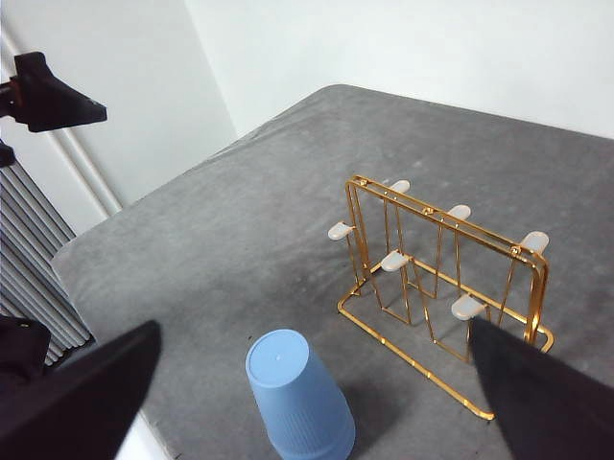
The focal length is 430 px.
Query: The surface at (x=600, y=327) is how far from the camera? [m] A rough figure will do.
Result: about 0.47 metres
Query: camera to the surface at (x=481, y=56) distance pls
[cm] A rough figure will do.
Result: about 80 centimetres
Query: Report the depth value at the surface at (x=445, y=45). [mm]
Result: about 835 millimetres
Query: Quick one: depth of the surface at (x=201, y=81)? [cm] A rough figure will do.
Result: about 153 centimetres
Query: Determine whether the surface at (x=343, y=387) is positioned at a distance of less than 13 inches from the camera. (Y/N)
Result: N
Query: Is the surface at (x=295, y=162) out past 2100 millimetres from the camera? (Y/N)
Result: N
